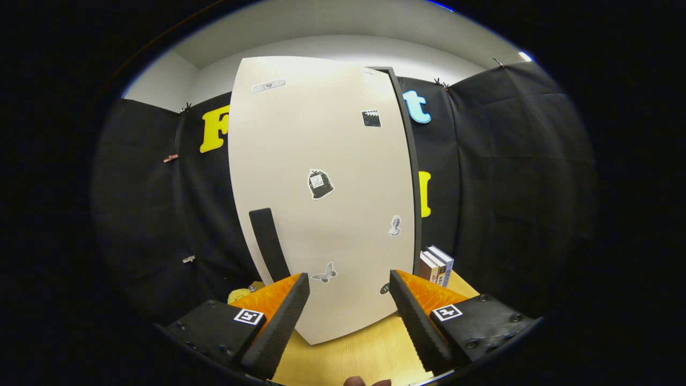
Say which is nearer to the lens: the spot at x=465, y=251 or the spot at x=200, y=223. The spot at x=200, y=223
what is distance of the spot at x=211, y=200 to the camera Around 0.744 meters
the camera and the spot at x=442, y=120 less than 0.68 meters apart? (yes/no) No
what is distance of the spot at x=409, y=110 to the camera Around 0.834 meters
